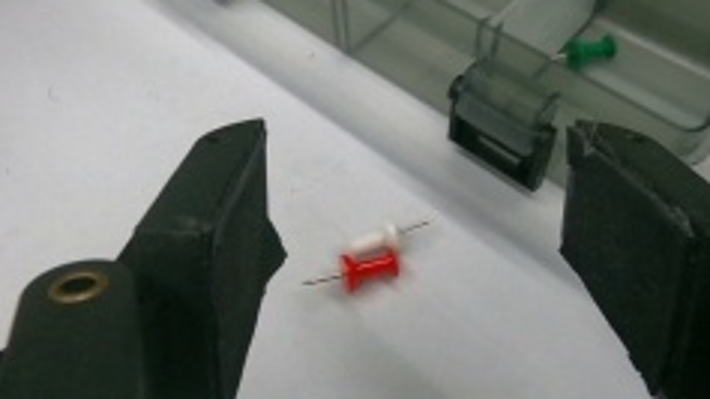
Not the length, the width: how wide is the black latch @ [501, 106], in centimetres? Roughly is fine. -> Approx. 3 centimetres.
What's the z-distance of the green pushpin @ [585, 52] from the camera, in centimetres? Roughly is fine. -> Approx. 19 centimetres.
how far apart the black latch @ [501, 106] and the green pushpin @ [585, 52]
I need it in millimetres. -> Approx. 55 millimetres.
